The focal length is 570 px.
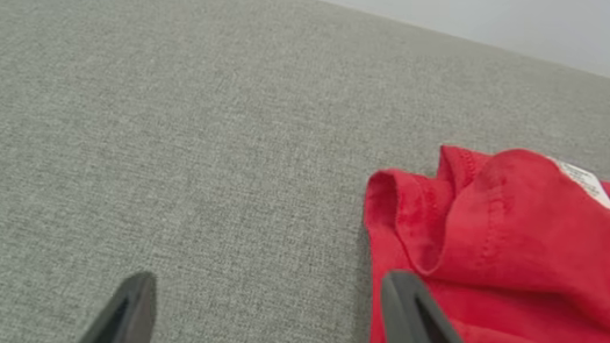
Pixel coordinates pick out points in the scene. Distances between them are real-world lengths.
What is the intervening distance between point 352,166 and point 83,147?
107 millimetres

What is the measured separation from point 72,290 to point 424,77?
0.747 feet

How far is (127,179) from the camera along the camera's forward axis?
205mm

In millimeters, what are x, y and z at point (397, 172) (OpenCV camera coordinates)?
(32, 1, 208)

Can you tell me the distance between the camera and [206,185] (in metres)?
0.211

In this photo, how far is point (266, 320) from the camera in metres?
0.170

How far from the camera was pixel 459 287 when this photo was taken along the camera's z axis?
0.582 feet

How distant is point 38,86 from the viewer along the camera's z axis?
0.244 m

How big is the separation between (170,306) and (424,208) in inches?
3.59

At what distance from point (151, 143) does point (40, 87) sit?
6.4 centimetres

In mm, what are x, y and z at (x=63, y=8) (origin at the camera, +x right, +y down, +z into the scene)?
(-137, -92, 320)

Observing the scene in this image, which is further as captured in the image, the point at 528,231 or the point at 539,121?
the point at 539,121

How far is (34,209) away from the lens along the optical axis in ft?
0.610

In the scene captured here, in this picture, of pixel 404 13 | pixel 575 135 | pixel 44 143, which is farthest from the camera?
pixel 404 13

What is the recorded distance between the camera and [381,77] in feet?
1.027

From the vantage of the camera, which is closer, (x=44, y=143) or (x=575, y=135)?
(x=44, y=143)

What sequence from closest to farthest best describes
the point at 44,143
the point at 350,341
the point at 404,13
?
the point at 350,341, the point at 44,143, the point at 404,13

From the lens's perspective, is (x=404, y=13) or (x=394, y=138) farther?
(x=404, y=13)

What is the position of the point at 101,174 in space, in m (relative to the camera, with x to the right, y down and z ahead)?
(-0.075, 0.001, 0.205)

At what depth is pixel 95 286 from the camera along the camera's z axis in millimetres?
167

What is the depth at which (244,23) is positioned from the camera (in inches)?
13.46

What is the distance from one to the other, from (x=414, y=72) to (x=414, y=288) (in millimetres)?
247

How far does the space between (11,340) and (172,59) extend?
170 millimetres
